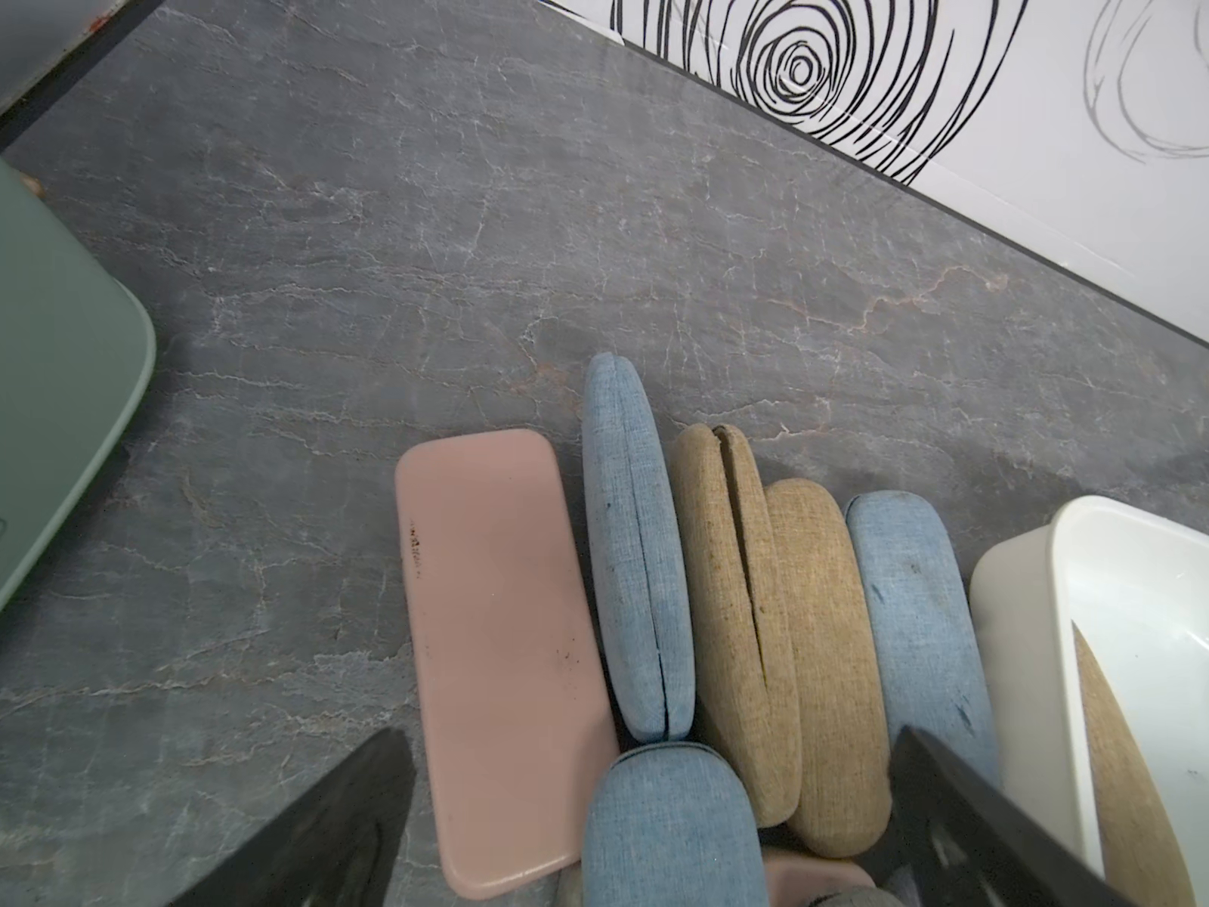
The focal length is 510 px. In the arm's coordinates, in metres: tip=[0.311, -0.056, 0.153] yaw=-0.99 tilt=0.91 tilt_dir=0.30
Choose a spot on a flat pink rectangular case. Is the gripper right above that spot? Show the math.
Flat pink rectangular case: at (498, 644)
Going straight down, the gripper lands at: (556, 714)
Error right in the image ≈ -0.024 m
Error up in the image ≈ 0.024 m
Image right, in the arm's axes = (cos(yaw), sin(yaw)) = (cos(-0.99), sin(-0.99)) = (0.549, -0.836)
Image up, in the arm's axes = (-sin(yaw), cos(yaw)) = (0.836, 0.549)
Move = error right × image right + error up × image up = -0.024 × (0.549, -0.836) + 0.024 × (0.836, 0.549) = (0.007, 0.033) m
New position = tip + move = (0.311, -0.056) + (0.007, 0.033) = (0.318, -0.023) m
Distance to move = √(0.007² + 0.033²) = 0.034 m
Lined up (within 0.02 m)? 0.034 ≥ 0.02, so no
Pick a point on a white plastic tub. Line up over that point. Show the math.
White plastic tub: at (1034, 629)
Going straight down, the gripper lands at: (556, 714)
Error right in the image ≈ 0.238 m
Error up in the image ≈ 0.033 m
Image right, in the arm's axes = (cos(yaw), sin(yaw)) = (cos(-0.99), sin(-0.99)) = (0.549, -0.836)
Image up, in the arm's axes = (-sin(yaw), cos(yaw)) = (0.836, 0.549)
Move = error right × image right + error up × image up = 0.238 × (0.549, -0.836) + 0.033 × (0.836, 0.549) = (0.158, -0.181) m
New position = tip + move = (0.311, -0.056) + (0.158, -0.181) = (0.469, -0.237) m
Distance to move = √(0.158² + (-0.181)²) = 0.240 m
Lined up already (within 0.02 m)? 0.240 ≥ 0.02, so no
